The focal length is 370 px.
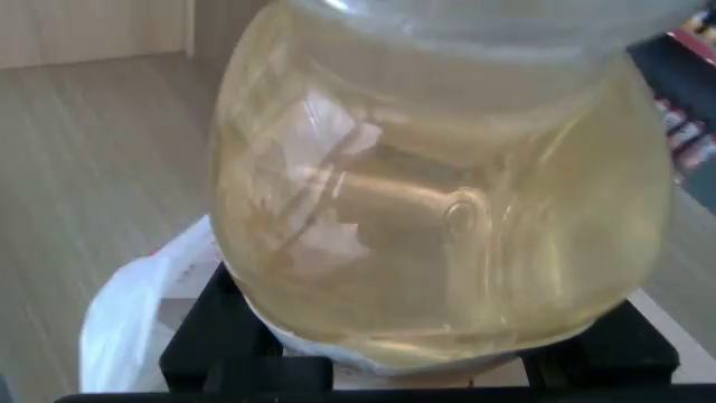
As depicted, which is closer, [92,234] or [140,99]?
[92,234]

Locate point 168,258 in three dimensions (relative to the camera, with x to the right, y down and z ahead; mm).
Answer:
(-135, 43, 263)

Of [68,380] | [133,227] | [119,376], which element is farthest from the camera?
[133,227]

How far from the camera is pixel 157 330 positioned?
245 mm

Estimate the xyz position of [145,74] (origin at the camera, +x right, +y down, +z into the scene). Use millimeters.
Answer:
(-313, -185, 546)

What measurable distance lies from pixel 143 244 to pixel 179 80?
0.29 meters

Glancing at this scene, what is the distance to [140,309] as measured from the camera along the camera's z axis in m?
0.24

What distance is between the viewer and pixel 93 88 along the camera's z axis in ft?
1.63

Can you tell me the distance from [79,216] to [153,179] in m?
0.09

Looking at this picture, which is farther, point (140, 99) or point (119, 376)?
point (140, 99)

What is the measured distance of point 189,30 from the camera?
0.58 meters

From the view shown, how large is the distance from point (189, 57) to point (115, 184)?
276mm

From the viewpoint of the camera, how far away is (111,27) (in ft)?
1.69

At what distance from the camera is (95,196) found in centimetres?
40.9

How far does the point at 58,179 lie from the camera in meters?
0.41

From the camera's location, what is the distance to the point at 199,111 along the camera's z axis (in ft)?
1.76

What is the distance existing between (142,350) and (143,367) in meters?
0.01

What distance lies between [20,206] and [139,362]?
271 millimetres

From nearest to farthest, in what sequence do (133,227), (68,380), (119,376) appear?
(119,376), (68,380), (133,227)

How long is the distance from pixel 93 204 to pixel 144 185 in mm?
56

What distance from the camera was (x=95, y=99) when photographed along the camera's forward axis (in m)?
0.49

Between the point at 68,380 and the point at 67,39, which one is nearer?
the point at 68,380

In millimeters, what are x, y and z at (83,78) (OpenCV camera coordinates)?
(-374, -164, 502)
